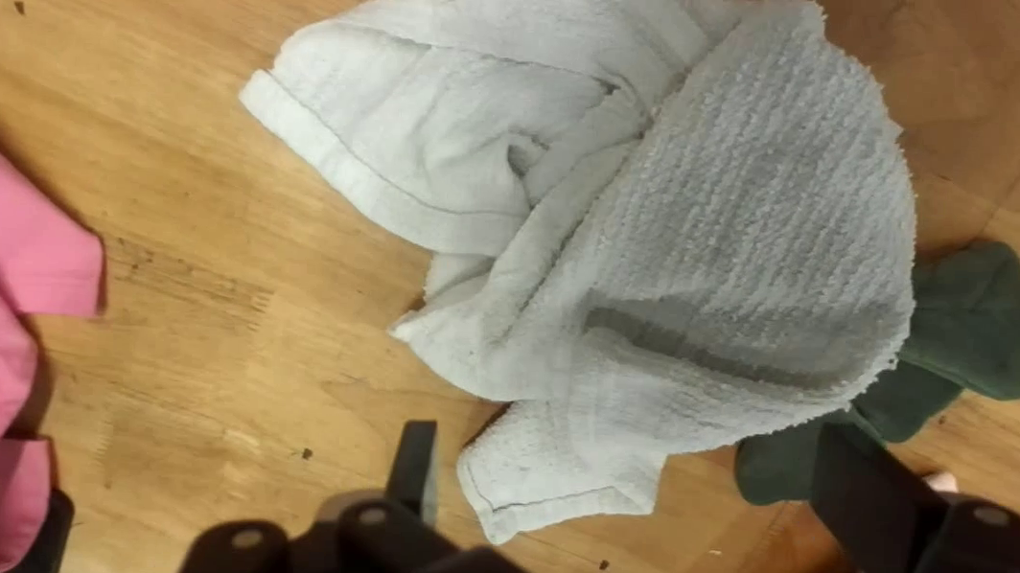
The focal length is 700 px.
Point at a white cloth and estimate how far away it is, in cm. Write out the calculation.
Position in the image: (631, 154)
Opposite edges: (427, 299), (852, 60)
Apparent span = sqrt((852 - 427)**2 + (299 - 60)**2) = 488 px
Real span ~ 16.9 cm
Distance from the camera = focal length * real span / apparent span = 700 * 16.9 / 488 = 24.2 cm
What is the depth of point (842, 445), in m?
0.148
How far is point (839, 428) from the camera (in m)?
0.150
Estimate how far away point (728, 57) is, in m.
0.198
